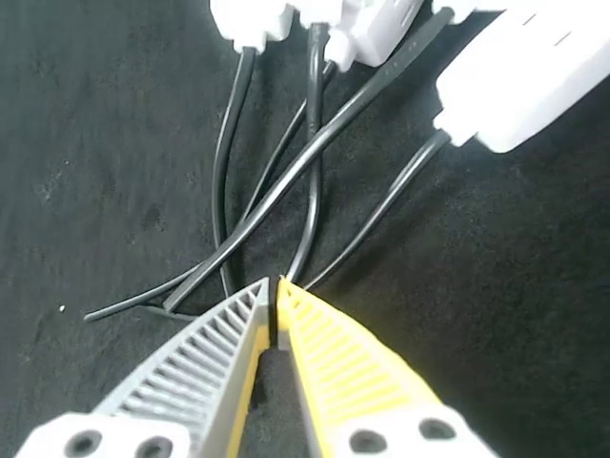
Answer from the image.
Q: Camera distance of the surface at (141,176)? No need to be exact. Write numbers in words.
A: one hundred seventy-eight millimetres
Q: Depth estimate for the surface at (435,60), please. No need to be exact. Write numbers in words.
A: one hundred forty-nine millimetres
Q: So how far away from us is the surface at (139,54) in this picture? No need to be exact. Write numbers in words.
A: one hundred eighty-nine millimetres
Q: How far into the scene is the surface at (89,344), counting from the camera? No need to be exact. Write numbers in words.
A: one hundred seventy-two millimetres
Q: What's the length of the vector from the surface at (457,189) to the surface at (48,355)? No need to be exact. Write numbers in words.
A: one hundred seventy millimetres
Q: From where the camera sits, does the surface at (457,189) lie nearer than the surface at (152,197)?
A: yes
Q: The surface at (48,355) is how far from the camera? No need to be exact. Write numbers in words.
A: one hundred seventy-seven millimetres
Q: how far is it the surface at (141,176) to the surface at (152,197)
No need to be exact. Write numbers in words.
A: eleven millimetres
